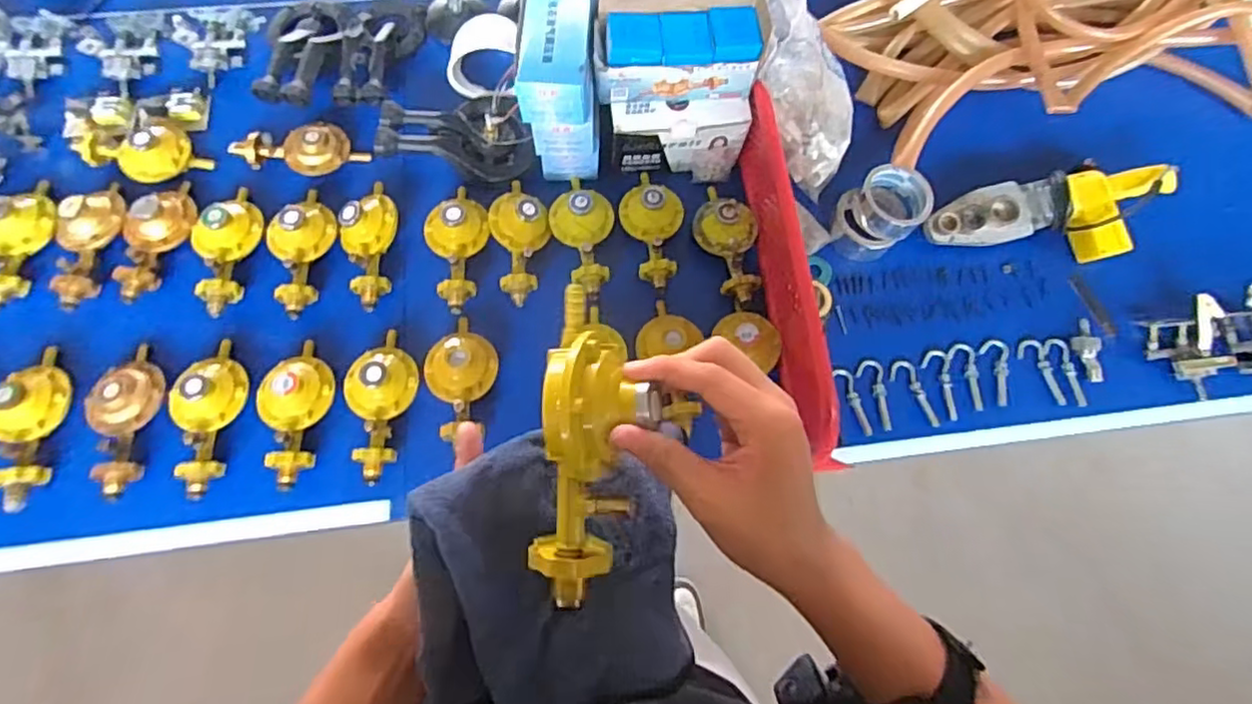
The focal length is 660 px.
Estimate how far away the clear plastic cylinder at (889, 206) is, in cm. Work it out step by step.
Opposite edges: (839, 247), (923, 175)
Actual size ≈ 14.6 cm
Apparent size = sqrt((923 - 839)^2 + (247 - 175)^2) = 111 px
Distance = focal length * actual size / apparent size = 660 * 14.6 / 111 = 86.8 cm
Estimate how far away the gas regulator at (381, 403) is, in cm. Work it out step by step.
Opposite edges: (396, 331), (354, 461)
Actual size ≈ 15.9 cm
Apparent size = sqrt((396 - 354)^2 + (461 - 331)^2) = 137 px
Distance = focal length * actual size / apparent size = 660 * 15.9 / 137 = 76.6 cm
